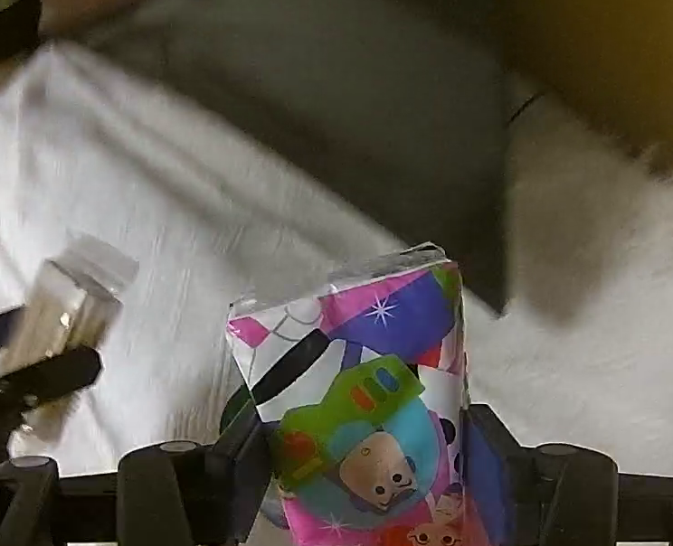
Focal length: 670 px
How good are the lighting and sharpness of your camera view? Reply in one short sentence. The view is dim and somewhat soft, with blur toward the left side.
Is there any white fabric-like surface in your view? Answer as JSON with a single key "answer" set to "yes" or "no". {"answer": "yes"}
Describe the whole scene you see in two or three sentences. A colourful cartoon-printed pack in shiny wrapping sits between black gripper fingers at the bottom of the view. Behind it are a pale, cloth-like surface, a large dark grey shape and a brownish-yellow area in the top right corner. On the left, a blurry clear packet with beige contents is next to another black gripper part.
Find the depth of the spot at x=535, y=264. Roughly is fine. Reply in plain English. Maybe 0.41 metres.
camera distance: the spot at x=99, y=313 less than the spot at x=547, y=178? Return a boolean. True
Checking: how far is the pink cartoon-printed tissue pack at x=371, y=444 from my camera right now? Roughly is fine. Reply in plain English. The pink cartoon-printed tissue pack at x=371, y=444 sits about 0.13 metres away.
